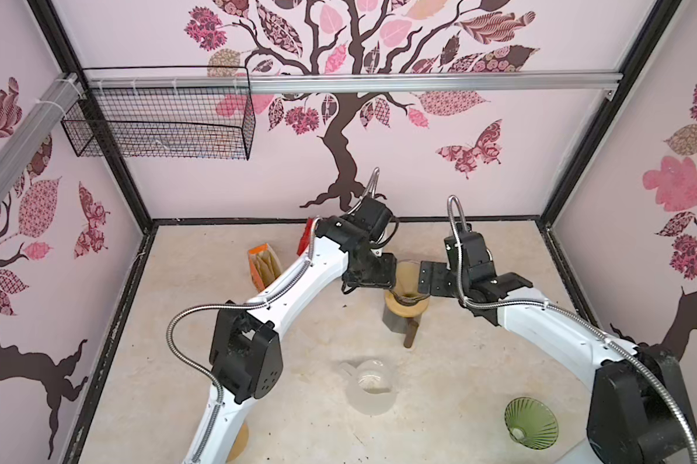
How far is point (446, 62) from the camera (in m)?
0.935
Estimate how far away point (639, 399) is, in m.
0.454
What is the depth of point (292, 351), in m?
0.973
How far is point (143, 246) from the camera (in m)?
1.233
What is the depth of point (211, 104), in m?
0.952
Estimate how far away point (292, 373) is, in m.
0.936
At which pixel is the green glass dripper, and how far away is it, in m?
(530, 422), 0.844 m
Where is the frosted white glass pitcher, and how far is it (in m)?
(371, 388), 0.916 m
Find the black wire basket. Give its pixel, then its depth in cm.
(210, 106), 95.4 cm
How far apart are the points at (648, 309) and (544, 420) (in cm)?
30.0
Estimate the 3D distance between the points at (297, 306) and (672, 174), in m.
0.791
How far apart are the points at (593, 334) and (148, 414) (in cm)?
81.1
